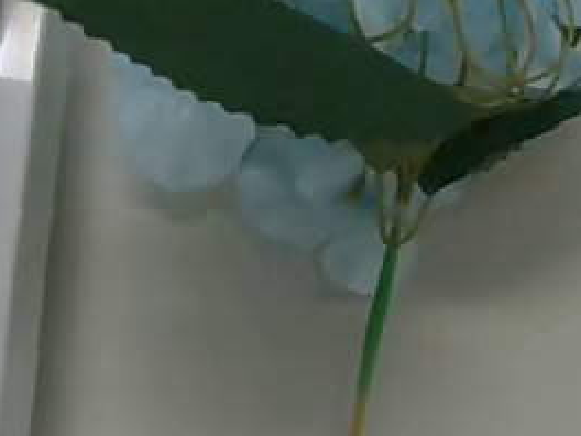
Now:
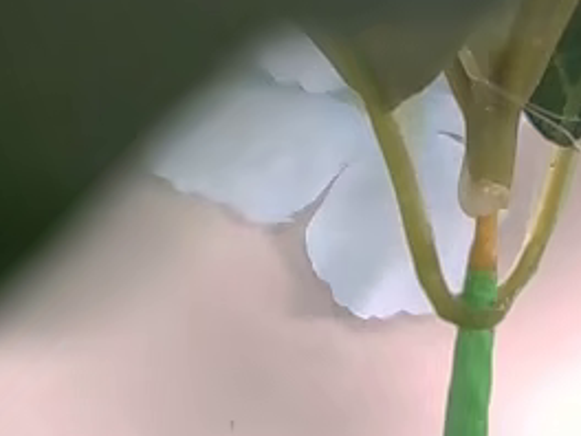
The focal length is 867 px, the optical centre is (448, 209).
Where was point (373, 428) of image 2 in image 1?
[390, 341]
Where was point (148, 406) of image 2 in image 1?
[282, 347]
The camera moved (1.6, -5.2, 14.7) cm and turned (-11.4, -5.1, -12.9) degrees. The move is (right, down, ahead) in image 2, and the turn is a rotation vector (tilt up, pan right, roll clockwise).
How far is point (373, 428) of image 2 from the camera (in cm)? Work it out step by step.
Same point in image 1: (390, 341)
Lens distortion: small
Corrected for the turn = (390, 341) rotated by (11.4, 5.1, 12.9) degrees = (459, 161)
Shift in y = 161 - 428 = -267 px
Pixels from centre = 161 - 209 = -48 px
Depth = (focal length * move down - pixels from centre * move ahead) / shift = (867 * (-5.2) - (-48) * 14.7) / (-267) = (-4508.4 - (-705.6)) / (-267) = -3802.8 / (-267) = 14.2 cm
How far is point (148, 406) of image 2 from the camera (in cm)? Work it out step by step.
Same point in image 1: (282, 347)
Lens distortion: small
Corrected for the turn = (282, 347) rotated by (11.4, 5.1, 12.9) degrees = (355, 143)
Shift in y = 143 - 406 = -263 px
Pixels from centre = 143 - 209 = -66 px
Depth = (focal length * move down - pixels from centre * move ahead) / shift = (867 * (-5.2) - (-66) * 14.7) / (-263) = (-4508.4 - (-970.2)) / (-263) = -3538.2 / (-263) = 13.5 cm
